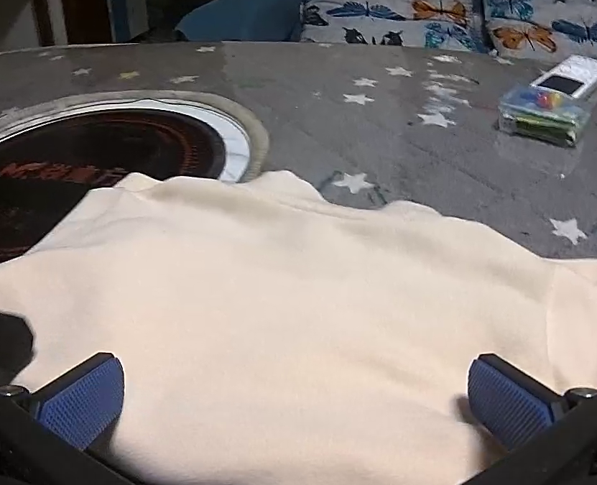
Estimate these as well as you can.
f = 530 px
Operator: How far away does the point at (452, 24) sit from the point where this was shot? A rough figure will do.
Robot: around 172 cm
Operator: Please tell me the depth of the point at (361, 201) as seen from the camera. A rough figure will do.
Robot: around 29 cm
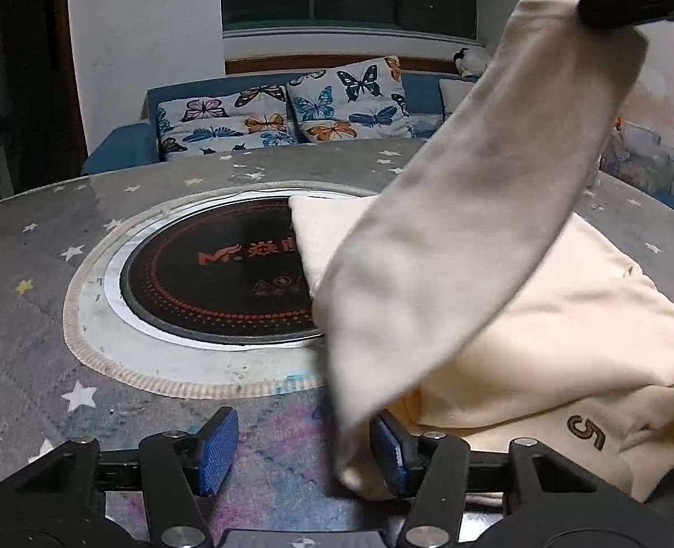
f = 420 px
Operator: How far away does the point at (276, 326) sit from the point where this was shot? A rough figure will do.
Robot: around 24 cm
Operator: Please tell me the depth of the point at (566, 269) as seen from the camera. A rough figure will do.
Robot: around 29 cm
